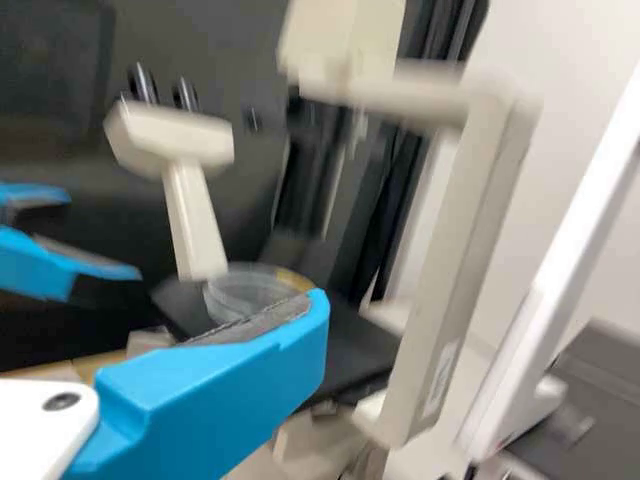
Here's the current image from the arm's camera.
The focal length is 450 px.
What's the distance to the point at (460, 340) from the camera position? 11.3in
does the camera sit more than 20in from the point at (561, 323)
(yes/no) no
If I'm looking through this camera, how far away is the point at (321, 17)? 12.9in
